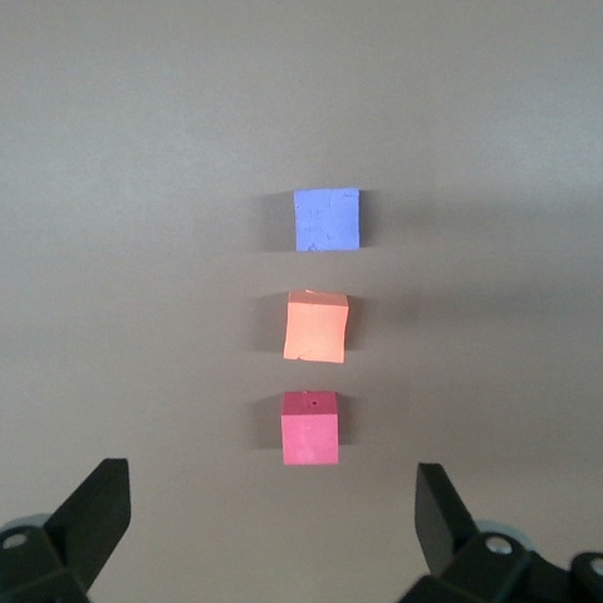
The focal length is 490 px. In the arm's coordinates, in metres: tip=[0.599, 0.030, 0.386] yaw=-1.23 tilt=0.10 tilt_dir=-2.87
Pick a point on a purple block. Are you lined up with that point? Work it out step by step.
Purple block: pixel (327, 212)
Spot straight below the gripper: (296, 308)
Gap right in the image ≈ 0.031 m
Gap up in the image ≈ 0.094 m
Image right, in the arm's axes = (cos(yaw), sin(yaw)) = (cos(-1.23), sin(-1.23)) = (0.334, -0.942)
Image up, in the arm's axes = (-sin(yaw), cos(yaw)) = (0.942, 0.334)
Move = gap right × image right + gap up × image up = 0.031 × (0.334, -0.942) + 0.094 × (0.942, 0.334) = (0.099, 0.002) m
Target = tip + move = (0.599, 0.030) + (0.099, 0.002) = (0.698, 0.032) m
Length of the move = √(0.099² + 0.002²) = 0.099 m
Lined up (within 0.02 m)? 0.099 ≥ 0.02, so no
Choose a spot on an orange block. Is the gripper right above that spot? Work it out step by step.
Orange block: pixel (318, 314)
Spot straight below the gripper: (296, 308)
Gap right in the image ≈ 0.022 m
Gap up in the image ≈ -0.007 m
Image right, in the arm's axes = (cos(yaw), sin(yaw)) = (cos(-1.23), sin(-1.23)) = (0.334, -0.942)
Image up, in the arm's axes = (-sin(yaw), cos(yaw)) = (0.942, 0.334)
Move = gap right × image right + gap up × image up = 0.022 × (0.334, -0.942) + (-0.007) × (0.942, 0.334) = (0.001, -0.023) m
Target = tip + move = (0.599, 0.030) + (0.001, -0.023) = (0.600, 0.007) m
Length of the move = √(0.001² + (-0.023)²) = 0.023 m
Lined up (within 0.02 m)? 0.023 ≥ 0.02, so no
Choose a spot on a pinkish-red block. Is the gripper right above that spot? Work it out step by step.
Pinkish-red block: pixel (309, 420)
Spot straight below the gripper: (296, 308)
Gap right in the image ≈ 0.011 m
Gap up in the image ≈ -0.121 m
Image right, in the arm's axes = (cos(yaw), sin(yaw)) = (cos(-1.23), sin(-1.23)) = (0.334, -0.942)
Image up, in the arm's axes = (-sin(yaw), cos(yaw)) = (0.942, 0.334)
Move = gap right × image right + gap up × image up = 0.011 × (0.334, -0.942) + (-0.121) × (0.942, 0.334) = (-0.110, -0.051) m
Target = tip + move = (0.599, 0.030) + (-0.110, -0.051) = (0.489, -0.021) m
Length of the move = √((-0.110)² + (-0.051)²) = 0.121 m
Lined up (within 0.02 m)? 0.121 ≥ 0.02, so no
